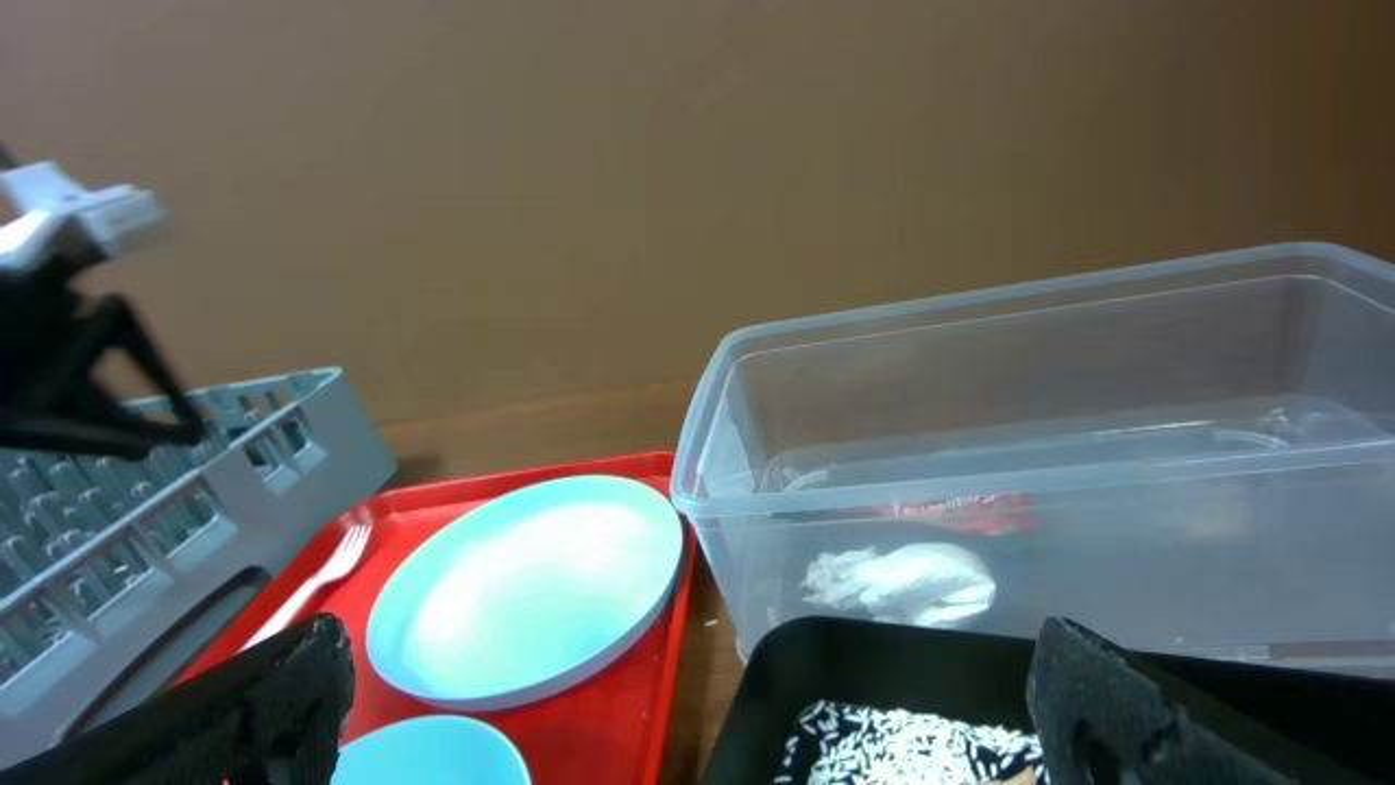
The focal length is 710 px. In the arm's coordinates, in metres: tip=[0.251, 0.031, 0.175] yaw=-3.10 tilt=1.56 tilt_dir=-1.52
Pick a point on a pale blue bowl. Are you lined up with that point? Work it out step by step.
Pale blue bowl: at (432, 751)
Going straight down, the gripper lands: below the picture
Error right in the picture ≈ -0.142 m
Error up in the picture ≈ 0.120 m
Picture right, in the arm's axes = (cos(yaw), sin(yaw)) = (cos(-3.10), sin(-3.10)) = (-0.999, -0.042)
Picture up, in the arm's axes = (-sin(yaw), cos(yaw)) = (0.042, -0.999)
Move = error right · picture right + error up · picture up = -0.142 · (-0.999, -0.042) + 0.120 · (0.042, -0.999) = (0.147, -0.114) m
New position = tip + move = (0.251, 0.031) + (0.147, -0.114) = (0.398, -0.083) m
Length of the move = √(0.147² + (-0.114)²) = 0.186 m
Lined up (within 0.02 m)? 0.186 ≥ 0.02, so no
